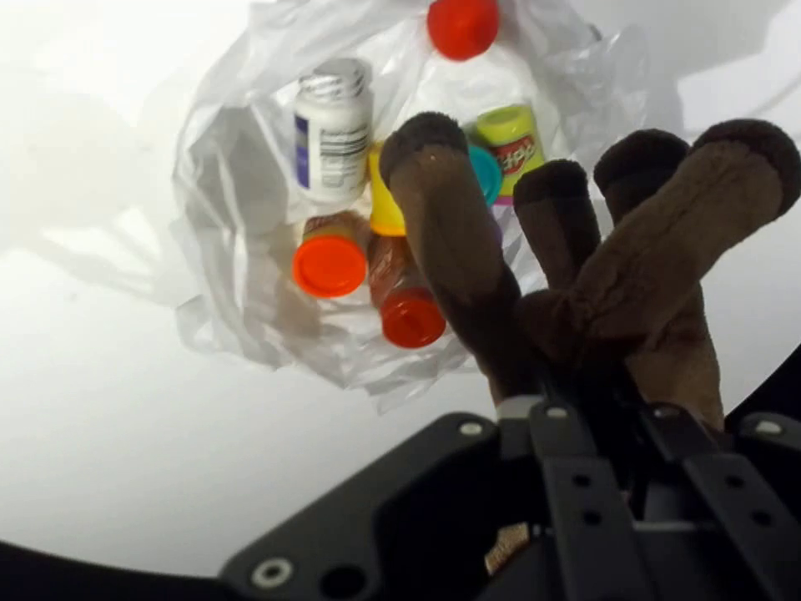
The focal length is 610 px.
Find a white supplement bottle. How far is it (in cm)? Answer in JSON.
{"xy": [332, 109], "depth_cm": 40.7}
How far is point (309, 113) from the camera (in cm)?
40.3
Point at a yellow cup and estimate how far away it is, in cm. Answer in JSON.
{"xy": [387, 219], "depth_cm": 42.7}
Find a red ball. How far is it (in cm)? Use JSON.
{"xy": [473, 32], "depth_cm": 35.9}
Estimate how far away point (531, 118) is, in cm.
41.2
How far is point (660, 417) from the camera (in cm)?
12.5
